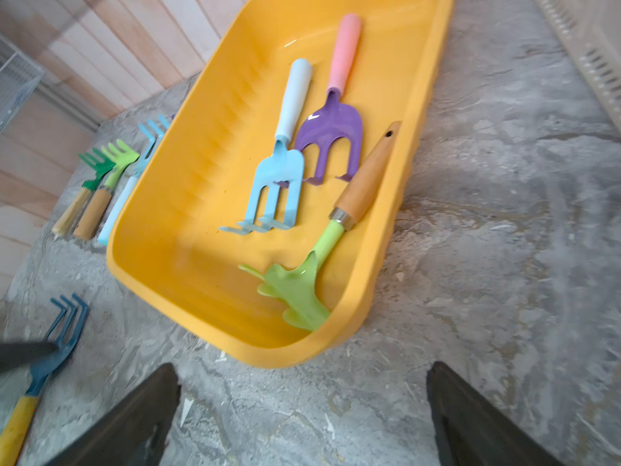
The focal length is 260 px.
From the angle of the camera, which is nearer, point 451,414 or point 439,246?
point 451,414

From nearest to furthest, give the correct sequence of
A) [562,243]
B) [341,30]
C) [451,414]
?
[451,414], [562,243], [341,30]

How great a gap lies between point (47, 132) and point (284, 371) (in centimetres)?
82.4

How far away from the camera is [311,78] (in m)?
0.304

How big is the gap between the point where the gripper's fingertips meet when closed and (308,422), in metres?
0.098

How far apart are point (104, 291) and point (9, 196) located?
0.486m

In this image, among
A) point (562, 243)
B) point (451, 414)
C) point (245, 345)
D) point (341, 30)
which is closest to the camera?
point (451, 414)

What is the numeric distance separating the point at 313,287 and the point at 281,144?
0.146 meters

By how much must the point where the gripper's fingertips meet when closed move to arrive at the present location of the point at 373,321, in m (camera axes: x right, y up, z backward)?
(0.043, -0.006, -0.081)

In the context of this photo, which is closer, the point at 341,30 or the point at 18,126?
the point at 341,30

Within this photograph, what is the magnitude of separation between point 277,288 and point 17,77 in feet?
2.528

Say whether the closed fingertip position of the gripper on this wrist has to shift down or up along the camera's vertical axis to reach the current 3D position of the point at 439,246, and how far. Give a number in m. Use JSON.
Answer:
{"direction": "up", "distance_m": 0.041}

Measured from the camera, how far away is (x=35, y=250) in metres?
0.505

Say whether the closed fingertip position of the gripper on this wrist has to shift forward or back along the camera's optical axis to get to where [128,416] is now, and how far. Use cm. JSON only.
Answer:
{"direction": "back", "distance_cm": 2.6}

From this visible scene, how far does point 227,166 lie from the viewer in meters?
0.298

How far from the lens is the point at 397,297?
0.175 metres

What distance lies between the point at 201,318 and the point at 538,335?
18.3 cm

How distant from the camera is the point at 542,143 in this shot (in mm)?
174

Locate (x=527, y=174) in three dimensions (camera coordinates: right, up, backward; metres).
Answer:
(0.139, 0.035, -0.170)

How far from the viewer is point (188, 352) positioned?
9.30 inches

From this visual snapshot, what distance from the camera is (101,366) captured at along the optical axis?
28.2 cm

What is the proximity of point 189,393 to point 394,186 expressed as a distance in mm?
224

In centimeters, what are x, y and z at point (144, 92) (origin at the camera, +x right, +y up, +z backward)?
(-41.0, 32.3, -62.6)

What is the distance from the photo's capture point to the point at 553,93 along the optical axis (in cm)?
18.3

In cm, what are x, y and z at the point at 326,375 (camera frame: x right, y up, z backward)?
(1.0, -8.9, -17.7)

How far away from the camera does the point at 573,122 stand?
0.171 metres

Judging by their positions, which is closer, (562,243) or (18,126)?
(562,243)
